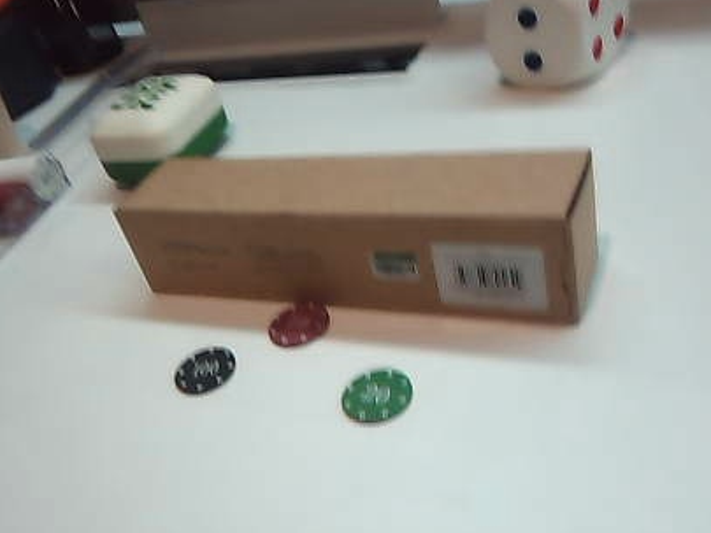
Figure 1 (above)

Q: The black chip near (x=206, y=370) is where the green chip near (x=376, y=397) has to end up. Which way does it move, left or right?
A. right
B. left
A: B.
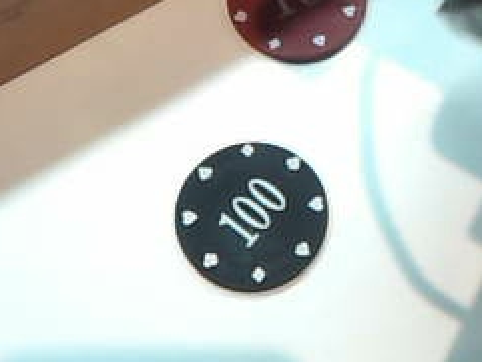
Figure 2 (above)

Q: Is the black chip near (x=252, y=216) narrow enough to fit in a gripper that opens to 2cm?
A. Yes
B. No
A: B.
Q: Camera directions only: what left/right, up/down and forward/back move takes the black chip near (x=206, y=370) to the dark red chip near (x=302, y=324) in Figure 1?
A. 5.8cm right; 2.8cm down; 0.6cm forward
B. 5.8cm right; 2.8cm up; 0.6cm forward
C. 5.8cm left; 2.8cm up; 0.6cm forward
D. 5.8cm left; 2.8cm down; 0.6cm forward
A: B.
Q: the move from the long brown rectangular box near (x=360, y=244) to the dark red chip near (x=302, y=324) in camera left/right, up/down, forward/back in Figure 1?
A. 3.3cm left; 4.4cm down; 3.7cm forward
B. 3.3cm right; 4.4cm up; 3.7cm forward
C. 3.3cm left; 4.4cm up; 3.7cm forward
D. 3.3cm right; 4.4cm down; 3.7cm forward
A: A.
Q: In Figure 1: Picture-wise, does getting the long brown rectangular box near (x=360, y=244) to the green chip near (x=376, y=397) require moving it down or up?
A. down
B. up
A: A.
